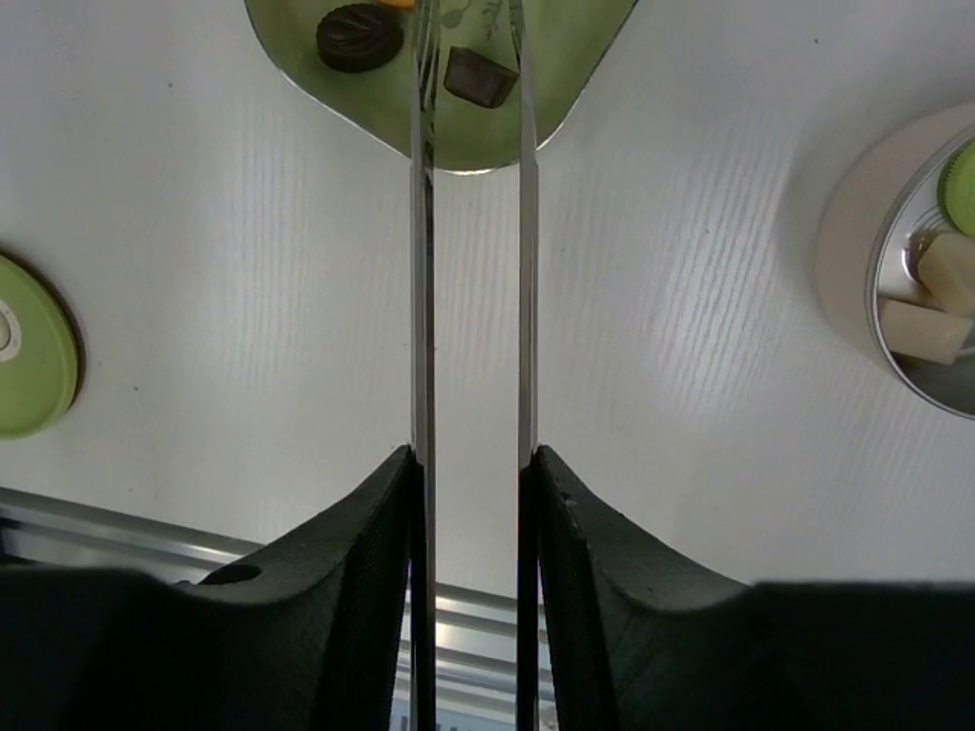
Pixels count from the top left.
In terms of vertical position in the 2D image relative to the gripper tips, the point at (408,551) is further down.
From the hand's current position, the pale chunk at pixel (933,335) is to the right.
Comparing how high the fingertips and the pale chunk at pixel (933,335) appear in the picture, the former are lower.
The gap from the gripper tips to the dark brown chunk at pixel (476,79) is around 6.5 inches.
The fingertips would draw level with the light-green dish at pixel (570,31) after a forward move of 7.3 inches.
